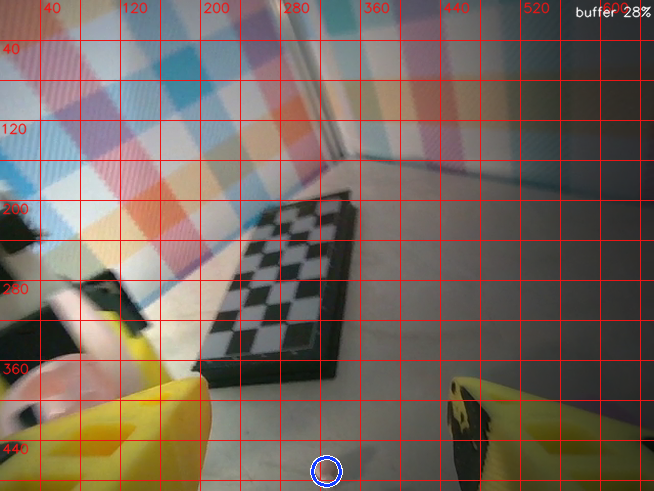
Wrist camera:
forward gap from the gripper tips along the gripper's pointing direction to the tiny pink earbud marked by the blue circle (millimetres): 177
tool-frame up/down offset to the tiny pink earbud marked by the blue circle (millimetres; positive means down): 284
